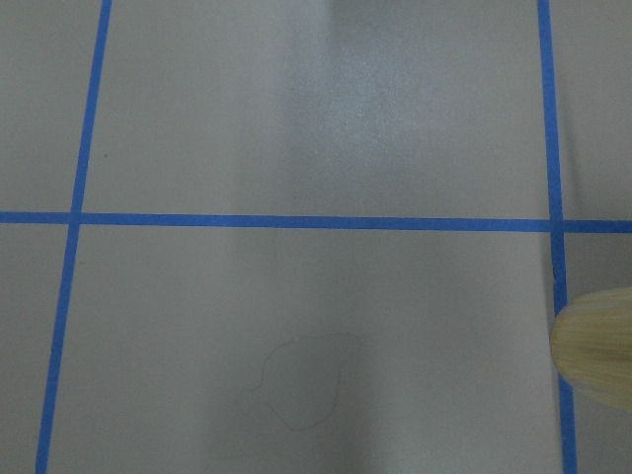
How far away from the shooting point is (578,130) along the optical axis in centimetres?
37.0

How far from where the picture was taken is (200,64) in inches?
16.20

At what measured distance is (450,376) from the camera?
1.133 feet

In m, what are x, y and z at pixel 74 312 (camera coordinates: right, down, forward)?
(-0.203, 0.064, 0.381)

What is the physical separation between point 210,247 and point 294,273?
0.074 meters

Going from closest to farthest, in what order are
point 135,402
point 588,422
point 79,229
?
1. point 588,422
2. point 135,402
3. point 79,229

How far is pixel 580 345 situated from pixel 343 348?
163 millimetres

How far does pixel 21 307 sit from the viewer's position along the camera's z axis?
0.386 meters

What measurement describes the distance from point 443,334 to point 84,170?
335 millimetres

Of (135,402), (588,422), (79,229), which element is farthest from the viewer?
(79,229)

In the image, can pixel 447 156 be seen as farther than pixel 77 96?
No

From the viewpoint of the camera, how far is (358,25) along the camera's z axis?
0.404 m

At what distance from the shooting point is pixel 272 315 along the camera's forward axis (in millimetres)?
366

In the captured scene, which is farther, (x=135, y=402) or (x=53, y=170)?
(x=53, y=170)

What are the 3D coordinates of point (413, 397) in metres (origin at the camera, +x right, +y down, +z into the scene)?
(0.073, 0.122, 0.345)

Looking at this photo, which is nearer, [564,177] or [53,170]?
[564,177]

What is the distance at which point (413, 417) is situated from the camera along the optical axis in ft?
1.124

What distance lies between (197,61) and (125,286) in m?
0.209

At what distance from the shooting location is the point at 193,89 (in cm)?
40.8

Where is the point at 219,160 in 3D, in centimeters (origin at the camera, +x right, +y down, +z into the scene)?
(-8.4, -6.5, 39.3)

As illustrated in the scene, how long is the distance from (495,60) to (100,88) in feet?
1.150

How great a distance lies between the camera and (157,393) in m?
0.363
